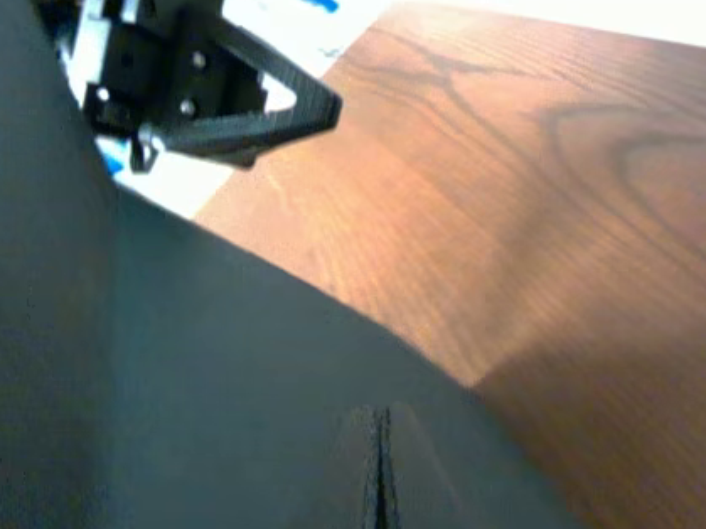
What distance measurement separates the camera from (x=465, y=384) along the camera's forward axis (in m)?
0.377

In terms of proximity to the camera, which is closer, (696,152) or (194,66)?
(194,66)

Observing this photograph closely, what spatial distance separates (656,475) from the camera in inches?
10.56

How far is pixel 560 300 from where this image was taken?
0.360 metres

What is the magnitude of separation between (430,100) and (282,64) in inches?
16.28

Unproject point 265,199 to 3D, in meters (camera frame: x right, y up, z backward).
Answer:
(-0.123, 0.092, -0.775)

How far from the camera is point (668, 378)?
28.9 centimetres

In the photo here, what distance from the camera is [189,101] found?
0.799 feet

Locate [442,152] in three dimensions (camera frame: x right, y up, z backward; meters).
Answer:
(0.090, 0.113, -0.543)

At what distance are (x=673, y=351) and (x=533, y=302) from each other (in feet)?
0.319

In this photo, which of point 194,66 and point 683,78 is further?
point 683,78

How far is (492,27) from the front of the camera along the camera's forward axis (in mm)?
608

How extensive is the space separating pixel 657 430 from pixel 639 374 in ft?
0.105

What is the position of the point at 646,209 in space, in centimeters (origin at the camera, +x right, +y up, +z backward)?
(19.3, 3.6, -35.0)

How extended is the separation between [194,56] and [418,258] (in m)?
0.287

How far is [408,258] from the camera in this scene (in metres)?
0.490

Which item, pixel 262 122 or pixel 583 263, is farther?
pixel 583 263

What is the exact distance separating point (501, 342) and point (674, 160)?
16.9 centimetres

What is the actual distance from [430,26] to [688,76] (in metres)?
0.409

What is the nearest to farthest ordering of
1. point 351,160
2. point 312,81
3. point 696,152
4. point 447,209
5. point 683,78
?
1. point 312,81
2. point 696,152
3. point 683,78
4. point 447,209
5. point 351,160

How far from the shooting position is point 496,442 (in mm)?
324

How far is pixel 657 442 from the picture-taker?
0.906 feet

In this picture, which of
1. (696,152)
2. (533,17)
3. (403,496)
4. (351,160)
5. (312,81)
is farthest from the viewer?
(351,160)
